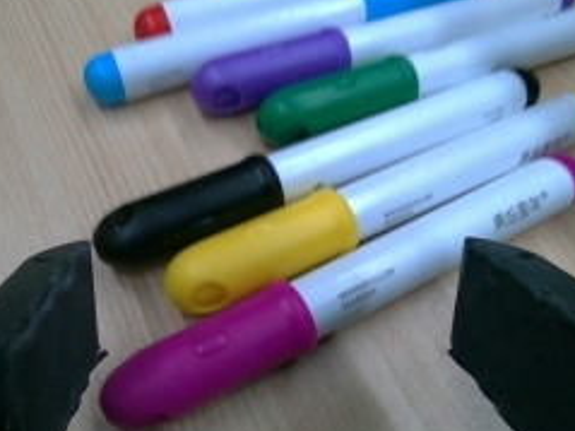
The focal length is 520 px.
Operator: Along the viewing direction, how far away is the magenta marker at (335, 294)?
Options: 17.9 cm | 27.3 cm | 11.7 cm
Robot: 11.7 cm
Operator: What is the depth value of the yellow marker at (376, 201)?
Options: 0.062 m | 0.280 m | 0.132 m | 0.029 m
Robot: 0.132 m
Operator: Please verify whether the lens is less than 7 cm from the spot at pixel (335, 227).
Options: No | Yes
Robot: No
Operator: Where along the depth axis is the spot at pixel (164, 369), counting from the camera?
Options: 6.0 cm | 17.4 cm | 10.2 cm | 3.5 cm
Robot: 10.2 cm
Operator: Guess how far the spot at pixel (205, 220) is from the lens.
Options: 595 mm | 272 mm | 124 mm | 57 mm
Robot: 124 mm
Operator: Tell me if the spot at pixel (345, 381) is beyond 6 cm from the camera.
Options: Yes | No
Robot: Yes
